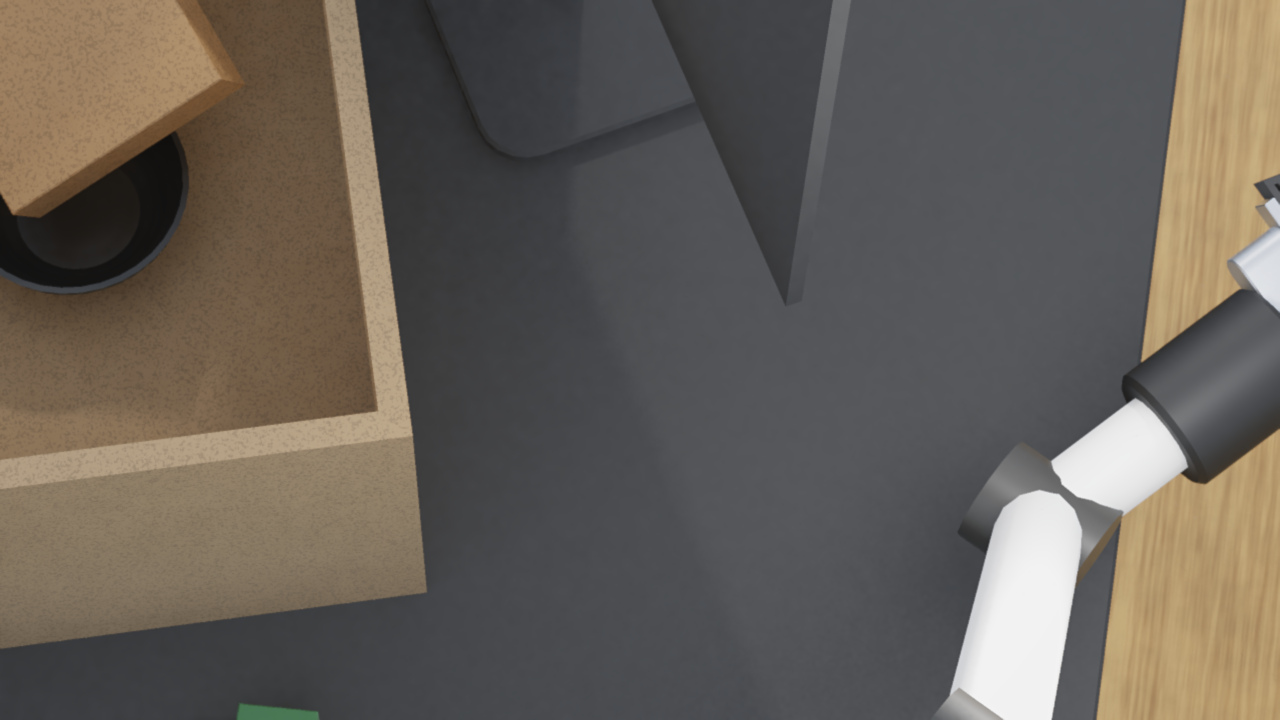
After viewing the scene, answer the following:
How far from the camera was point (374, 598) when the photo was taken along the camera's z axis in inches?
74.23

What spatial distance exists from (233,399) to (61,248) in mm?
118

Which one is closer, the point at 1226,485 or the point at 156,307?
the point at 156,307

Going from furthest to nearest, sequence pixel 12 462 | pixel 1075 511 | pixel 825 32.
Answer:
pixel 1075 511 → pixel 12 462 → pixel 825 32

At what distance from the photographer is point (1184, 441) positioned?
1.79m

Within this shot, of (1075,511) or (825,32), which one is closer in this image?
(825,32)

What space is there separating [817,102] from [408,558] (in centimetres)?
36.3

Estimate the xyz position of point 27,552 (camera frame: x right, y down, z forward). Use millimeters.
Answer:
(-274, 86, 1751)

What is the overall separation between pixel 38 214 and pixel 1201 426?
575 mm

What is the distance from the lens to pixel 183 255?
6.384ft

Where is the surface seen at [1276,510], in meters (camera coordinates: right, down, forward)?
(0.475, 0.112, 2.915)

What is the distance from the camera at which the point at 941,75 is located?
2.00 metres

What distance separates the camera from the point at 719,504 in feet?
6.26

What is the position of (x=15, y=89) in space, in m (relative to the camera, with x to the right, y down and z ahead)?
(-0.301, -0.131, 1.886)

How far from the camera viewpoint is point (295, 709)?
1.84 meters

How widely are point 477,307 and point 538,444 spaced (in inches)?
3.09

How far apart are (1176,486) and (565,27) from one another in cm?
106.3

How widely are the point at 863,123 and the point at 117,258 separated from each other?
0.38 metres

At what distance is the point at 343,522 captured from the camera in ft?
5.83

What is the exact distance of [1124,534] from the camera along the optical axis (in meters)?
2.90

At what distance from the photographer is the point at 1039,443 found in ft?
6.31

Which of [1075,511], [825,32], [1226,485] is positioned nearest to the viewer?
[825,32]

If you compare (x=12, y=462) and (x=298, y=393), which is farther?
(x=298, y=393)
